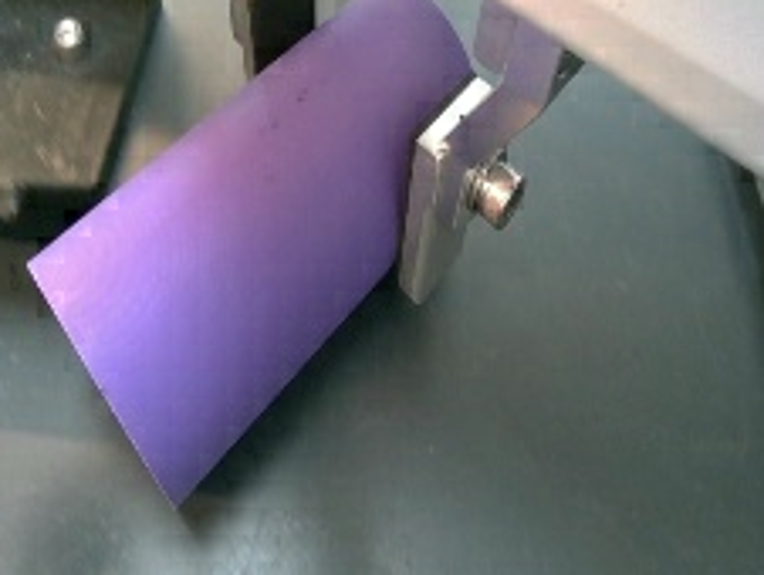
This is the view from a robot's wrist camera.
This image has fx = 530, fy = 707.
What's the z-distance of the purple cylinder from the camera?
Roughly 11 centimeters
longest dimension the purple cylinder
Roughly 9 centimeters
